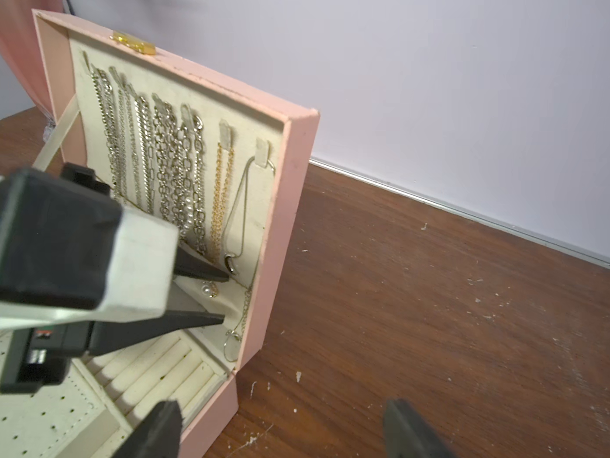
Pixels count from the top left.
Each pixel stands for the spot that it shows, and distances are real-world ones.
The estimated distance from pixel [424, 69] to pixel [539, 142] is 18.2 centimetres.
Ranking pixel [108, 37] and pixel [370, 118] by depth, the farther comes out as pixel [370, 118].
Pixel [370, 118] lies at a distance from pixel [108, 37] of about 41.5 centimetres.
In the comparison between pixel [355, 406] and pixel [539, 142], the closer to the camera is pixel [355, 406].
